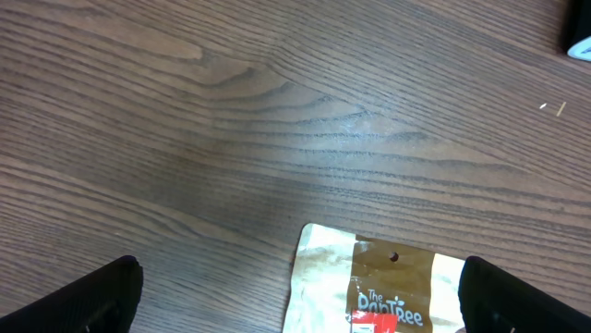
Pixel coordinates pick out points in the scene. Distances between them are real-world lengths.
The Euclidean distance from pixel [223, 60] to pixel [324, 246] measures 167 mm.
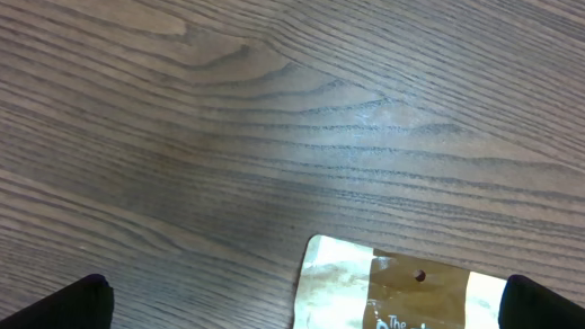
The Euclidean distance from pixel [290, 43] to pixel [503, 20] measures 145 mm.
